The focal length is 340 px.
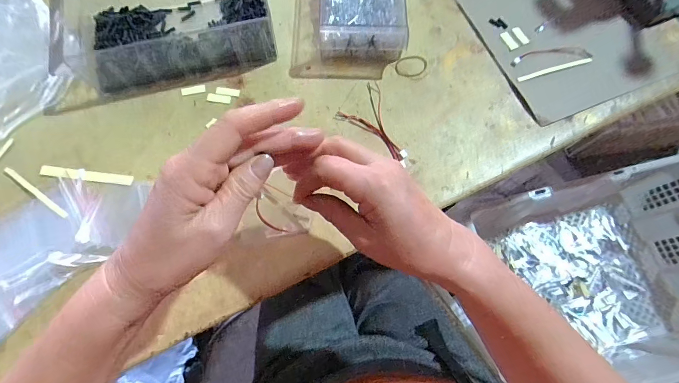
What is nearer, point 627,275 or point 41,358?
point 41,358

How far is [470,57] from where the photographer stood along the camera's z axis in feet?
1.422

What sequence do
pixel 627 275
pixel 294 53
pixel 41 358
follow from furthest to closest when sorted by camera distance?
pixel 627 275, pixel 294 53, pixel 41 358

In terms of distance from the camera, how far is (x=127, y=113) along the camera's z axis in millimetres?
407

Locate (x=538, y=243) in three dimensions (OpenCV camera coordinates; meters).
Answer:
(0.450, 0.118, 0.773)

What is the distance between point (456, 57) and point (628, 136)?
942 mm

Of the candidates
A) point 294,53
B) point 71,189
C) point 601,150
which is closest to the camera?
point 71,189

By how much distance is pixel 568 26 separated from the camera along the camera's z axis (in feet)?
1.449

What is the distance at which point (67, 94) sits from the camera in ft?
1.338

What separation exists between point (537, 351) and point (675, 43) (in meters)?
0.451

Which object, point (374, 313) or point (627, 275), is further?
point (627, 275)

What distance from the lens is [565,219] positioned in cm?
81.7

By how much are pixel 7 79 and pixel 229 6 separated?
27.8 cm

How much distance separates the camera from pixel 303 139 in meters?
0.233

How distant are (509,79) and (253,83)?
0.315 m

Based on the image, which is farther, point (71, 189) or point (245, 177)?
point (71, 189)

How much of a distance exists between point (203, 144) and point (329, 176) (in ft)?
0.267

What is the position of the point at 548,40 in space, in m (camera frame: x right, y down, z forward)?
(0.262, -0.189, 0.429)

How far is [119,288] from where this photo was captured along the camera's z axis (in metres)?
0.201

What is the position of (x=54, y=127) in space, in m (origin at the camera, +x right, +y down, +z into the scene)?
(-0.333, -0.075, 0.397)

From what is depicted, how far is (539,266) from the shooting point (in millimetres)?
756

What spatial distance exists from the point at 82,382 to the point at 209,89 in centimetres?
31.6

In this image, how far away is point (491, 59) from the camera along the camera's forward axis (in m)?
0.435
